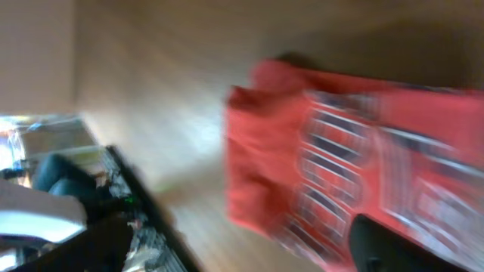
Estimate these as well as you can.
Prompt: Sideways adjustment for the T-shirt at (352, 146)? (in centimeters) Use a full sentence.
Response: The horizontal offset in the image from the tool tip to the T-shirt at (352, 146) is 8.6 centimeters right.

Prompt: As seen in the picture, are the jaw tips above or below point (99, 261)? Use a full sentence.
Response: The jaw tips appear above point (99, 261) in the picture.

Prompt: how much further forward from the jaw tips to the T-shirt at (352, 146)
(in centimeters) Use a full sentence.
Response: The axial distance from the jaws to the T-shirt at (352, 146) is 9.7 centimeters.

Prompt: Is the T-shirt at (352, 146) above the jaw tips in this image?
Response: Yes.

